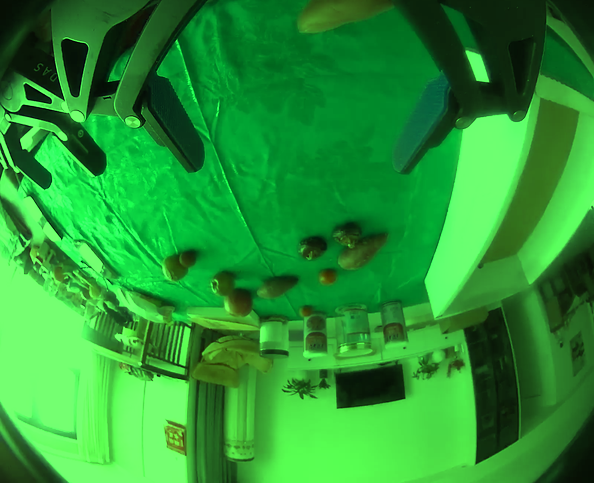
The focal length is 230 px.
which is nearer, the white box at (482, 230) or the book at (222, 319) white box
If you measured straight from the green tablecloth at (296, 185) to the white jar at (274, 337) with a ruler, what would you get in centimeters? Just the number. 46
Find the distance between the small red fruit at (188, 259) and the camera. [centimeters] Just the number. 37
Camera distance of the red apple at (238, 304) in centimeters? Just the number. 47
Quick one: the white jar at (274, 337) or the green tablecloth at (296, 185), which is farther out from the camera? white jar
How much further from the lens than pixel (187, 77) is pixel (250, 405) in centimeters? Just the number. 206
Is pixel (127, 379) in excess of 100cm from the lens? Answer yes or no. Yes
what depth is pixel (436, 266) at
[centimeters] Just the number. 39
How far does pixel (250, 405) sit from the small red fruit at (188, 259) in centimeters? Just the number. 278
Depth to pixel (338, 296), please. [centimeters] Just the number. 53
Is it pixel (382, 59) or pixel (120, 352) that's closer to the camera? pixel (382, 59)
